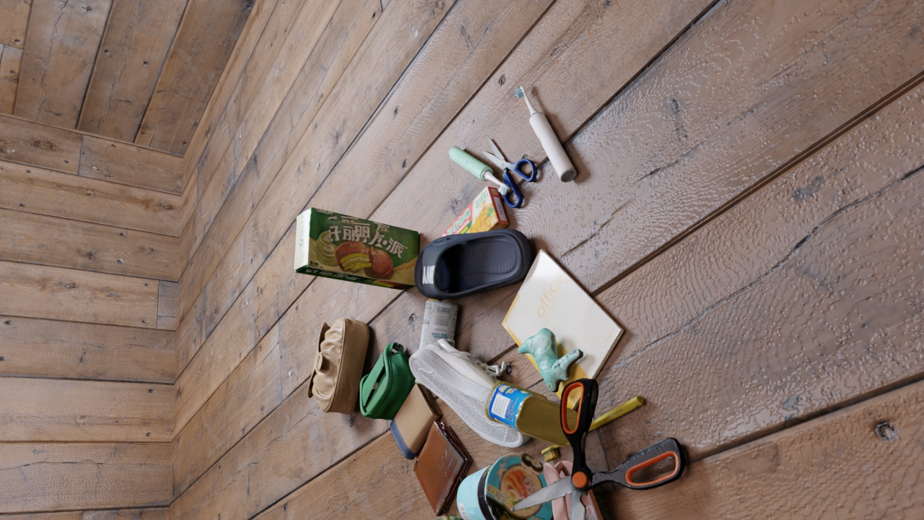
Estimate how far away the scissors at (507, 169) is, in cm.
111.9
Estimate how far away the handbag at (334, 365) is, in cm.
143.7
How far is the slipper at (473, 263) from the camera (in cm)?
109.4
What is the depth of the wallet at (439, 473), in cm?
112.2
